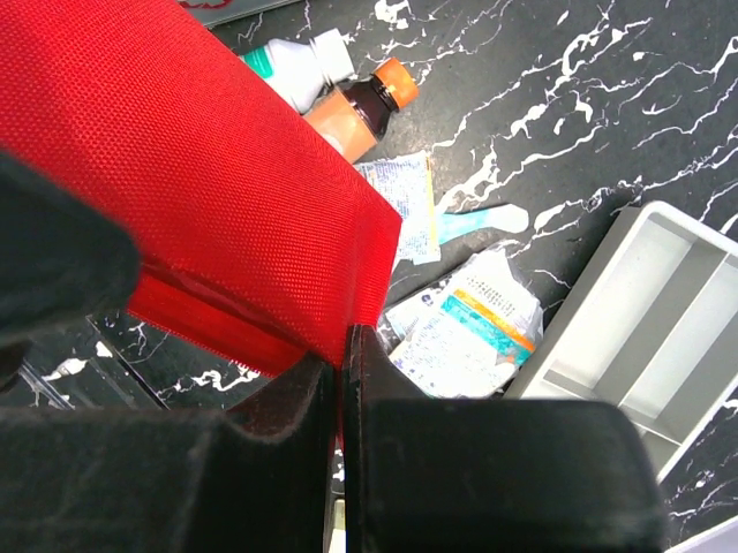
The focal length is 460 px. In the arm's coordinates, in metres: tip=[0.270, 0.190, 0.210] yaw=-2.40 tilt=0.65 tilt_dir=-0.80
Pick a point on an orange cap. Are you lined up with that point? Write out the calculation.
Orange cap: at (393, 75)
Going straight down, the gripper lands at: (357, 244)
Error right in the image ≈ 0.023 m
Error up in the image ≈ 0.109 m
Image right, in the arm's axes = (cos(yaw), sin(yaw)) = (cos(-2.40), sin(-2.40)) = (-0.737, -0.675)
Image up, in the arm's axes = (-sin(yaw), cos(yaw)) = (0.675, -0.737)
Move = error right × image right + error up × image up = 0.023 × (-0.737, -0.675) + 0.109 × (0.675, -0.737) = (0.057, -0.096) m
New position = tip + move = (0.270, 0.190) + (0.057, -0.096) = (0.327, 0.094) m
Distance to move = √(0.057² + (-0.096)²) = 0.112 m
Lined up (within 0.02 m)? 0.112 ≥ 0.02, so no
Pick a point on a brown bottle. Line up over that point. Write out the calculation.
Brown bottle: at (349, 118)
Going straight down, the gripper lands at: (357, 244)
Error right in the image ≈ -0.004 m
Error up in the image ≈ 0.083 m
Image right, in the arm's axes = (cos(yaw), sin(yaw)) = (cos(-2.40), sin(-2.40)) = (-0.737, -0.675)
Image up, in the arm's axes = (-sin(yaw), cos(yaw)) = (0.675, -0.737)
Move = error right × image right + error up × image up = -0.004 × (-0.737, -0.675) + 0.083 × (0.675, -0.737) = (0.059, -0.058) m
New position = tip + move = (0.270, 0.190) + (0.059, -0.058) = (0.329, 0.132) m
Distance to move = √(0.059² + (-0.058)²) = 0.083 m
Lined up already (within 0.02 m)? 0.083 ≥ 0.02, so no
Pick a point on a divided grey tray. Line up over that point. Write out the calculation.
Divided grey tray: at (641, 336)
Going straight down, the gripper lands at: (357, 244)
Error right in the image ≈ 0.221 m
Error up in the image ≈ -0.070 m
Image right, in the arm's axes = (cos(yaw), sin(yaw)) = (cos(-2.40), sin(-2.40)) = (-0.737, -0.675)
Image up, in the arm's axes = (-sin(yaw), cos(yaw)) = (0.675, -0.737)
Move = error right × image right + error up × image up = 0.221 × (-0.737, -0.675) + (-0.070) × (0.675, -0.737) = (-0.210, -0.098) m
New position = tip + move = (0.270, 0.190) + (-0.210, -0.098) = (0.060, 0.092) m
Distance to move = √((-0.210)² + (-0.098)²) = 0.232 m
Lined up already (within 0.02 m)? 0.232 ≥ 0.02, so no
